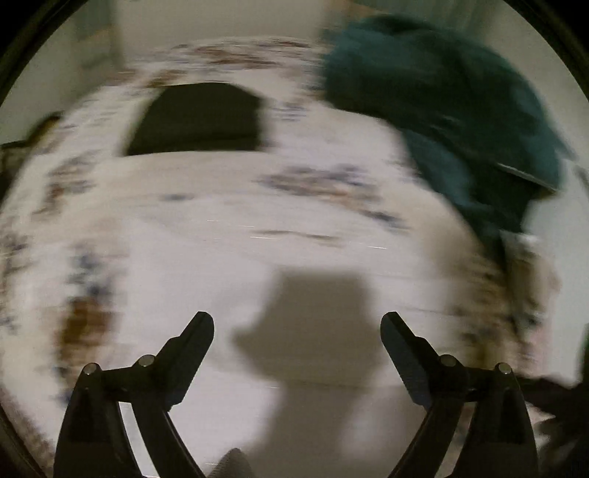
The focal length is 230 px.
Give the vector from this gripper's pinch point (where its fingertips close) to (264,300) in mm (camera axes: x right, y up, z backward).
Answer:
(-35, -19, -112)

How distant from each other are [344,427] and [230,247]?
0.812 ft

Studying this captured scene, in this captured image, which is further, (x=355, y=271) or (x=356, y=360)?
(x=355, y=271)

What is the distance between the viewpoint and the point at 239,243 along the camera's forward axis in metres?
0.270

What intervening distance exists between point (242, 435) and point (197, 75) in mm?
812

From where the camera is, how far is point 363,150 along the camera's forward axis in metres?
0.378

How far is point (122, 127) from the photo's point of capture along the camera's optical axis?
345 mm

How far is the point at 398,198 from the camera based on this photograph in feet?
1.114

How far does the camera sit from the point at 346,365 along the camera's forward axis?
22.0cm

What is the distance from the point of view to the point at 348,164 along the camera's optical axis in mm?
357

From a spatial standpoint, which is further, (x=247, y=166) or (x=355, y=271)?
(x=247, y=166)

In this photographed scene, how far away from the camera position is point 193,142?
329 millimetres

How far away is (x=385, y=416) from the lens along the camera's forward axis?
19.2 centimetres

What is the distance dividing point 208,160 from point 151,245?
0.165 m

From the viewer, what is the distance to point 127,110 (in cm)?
37.9

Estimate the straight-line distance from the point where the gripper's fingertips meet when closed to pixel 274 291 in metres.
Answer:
0.122

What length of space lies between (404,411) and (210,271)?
0.286 metres

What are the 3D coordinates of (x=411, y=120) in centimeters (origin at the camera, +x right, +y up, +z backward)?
(24.6, 28.1, -37.6)

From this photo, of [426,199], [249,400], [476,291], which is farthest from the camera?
[426,199]

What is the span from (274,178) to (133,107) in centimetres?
48.4

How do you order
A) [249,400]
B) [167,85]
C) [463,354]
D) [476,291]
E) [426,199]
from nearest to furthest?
[249,400] < [463,354] < [476,291] < [426,199] < [167,85]

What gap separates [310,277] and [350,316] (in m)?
0.065

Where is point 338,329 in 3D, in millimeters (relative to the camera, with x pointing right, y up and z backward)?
(47, -86, -239)

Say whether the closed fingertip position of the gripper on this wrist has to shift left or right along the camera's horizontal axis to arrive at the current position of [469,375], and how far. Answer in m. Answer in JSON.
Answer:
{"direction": "right", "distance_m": 0.066}

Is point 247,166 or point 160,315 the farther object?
point 247,166

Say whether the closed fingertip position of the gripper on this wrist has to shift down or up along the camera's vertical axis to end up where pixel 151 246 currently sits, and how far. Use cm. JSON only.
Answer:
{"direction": "up", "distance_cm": 4.2}

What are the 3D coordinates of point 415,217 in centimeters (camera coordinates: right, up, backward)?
(19.4, 5.6, -32.7)
